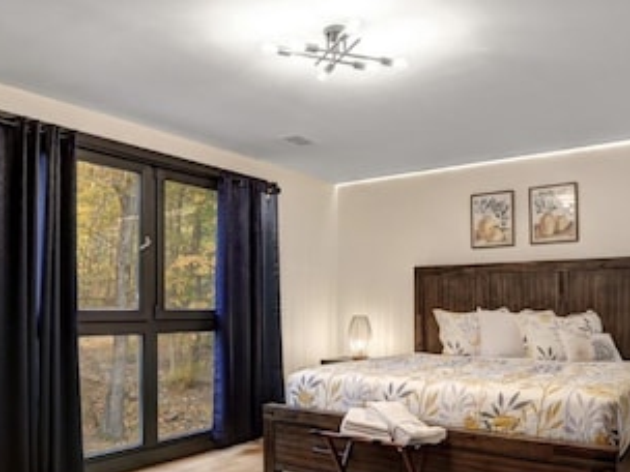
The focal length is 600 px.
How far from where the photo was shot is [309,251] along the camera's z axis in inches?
226

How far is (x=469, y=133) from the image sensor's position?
445cm

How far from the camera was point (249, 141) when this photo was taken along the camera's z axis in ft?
15.4

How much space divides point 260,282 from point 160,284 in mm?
896

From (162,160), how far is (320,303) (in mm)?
2205

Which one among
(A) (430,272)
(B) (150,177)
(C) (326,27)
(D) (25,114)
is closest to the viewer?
(C) (326,27)

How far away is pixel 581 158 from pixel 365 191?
6.51ft

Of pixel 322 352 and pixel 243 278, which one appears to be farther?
pixel 322 352

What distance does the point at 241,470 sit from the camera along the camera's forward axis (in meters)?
3.86

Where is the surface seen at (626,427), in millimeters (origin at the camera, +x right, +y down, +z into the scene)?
(1455, 902, 2746)

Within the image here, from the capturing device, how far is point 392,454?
3.04 meters

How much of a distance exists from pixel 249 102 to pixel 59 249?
1.44 m

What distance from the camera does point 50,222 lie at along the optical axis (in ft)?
11.3

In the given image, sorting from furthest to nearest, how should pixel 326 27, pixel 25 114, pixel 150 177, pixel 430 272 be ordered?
1. pixel 430 272
2. pixel 150 177
3. pixel 25 114
4. pixel 326 27

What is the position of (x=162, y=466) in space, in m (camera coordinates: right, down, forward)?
(-1.06, 1.61, 3.99)

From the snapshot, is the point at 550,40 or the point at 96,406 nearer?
the point at 550,40

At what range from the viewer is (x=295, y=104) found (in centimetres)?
383

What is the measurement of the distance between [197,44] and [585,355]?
3.16 meters

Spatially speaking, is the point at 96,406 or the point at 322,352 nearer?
the point at 96,406

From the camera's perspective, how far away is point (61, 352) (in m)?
3.47

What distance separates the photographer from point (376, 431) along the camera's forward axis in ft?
9.38

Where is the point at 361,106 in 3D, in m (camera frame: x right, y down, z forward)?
(0.29, -0.79, 3.88)

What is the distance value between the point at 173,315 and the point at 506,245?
110 inches
